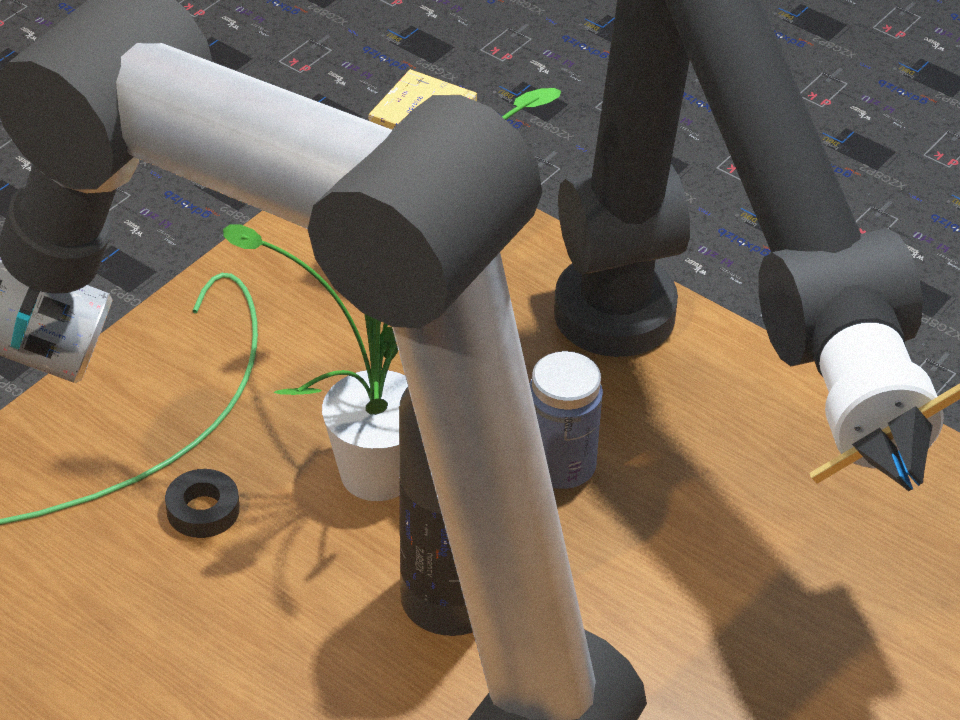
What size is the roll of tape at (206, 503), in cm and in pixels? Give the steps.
Actual size ≈ 6.4 cm
Opposite edges: (165, 503), (238, 503)
Size in the image = 238 - 165 = 73 px
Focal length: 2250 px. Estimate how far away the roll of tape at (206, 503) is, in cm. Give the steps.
Depth = focal length × actual size / size in the image = 2250 × 6.4 / 73 = 197.3 cm
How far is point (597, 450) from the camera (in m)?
2.014
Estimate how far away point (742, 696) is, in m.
1.858
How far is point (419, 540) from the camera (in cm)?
182.2
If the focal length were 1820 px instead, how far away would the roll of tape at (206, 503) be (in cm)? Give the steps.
Depth = focal length × actual size / size in the image = 1820 × 6.4 / 73 = 159.6 cm
